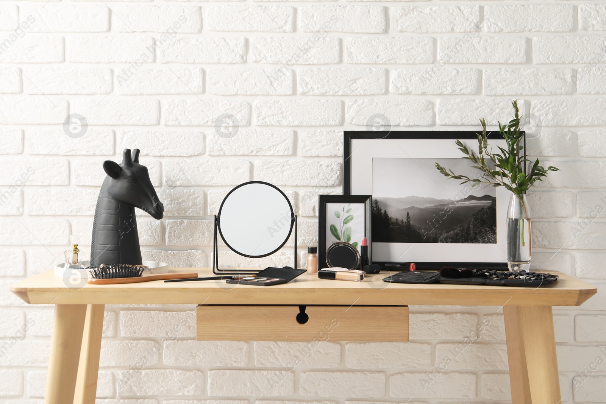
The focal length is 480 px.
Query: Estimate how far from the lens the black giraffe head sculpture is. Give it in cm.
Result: It's roughly 106.4 centimeters from the lens.
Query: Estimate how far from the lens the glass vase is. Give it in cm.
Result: It's roughly 107.3 centimeters from the lens.
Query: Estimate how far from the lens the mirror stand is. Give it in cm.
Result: It's roughly 108.2 centimeters from the lens.
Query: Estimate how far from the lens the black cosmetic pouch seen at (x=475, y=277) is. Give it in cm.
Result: It's roughly 98.9 centimeters from the lens.
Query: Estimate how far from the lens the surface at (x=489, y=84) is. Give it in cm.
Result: It's roughly 119.2 centimeters from the lens.
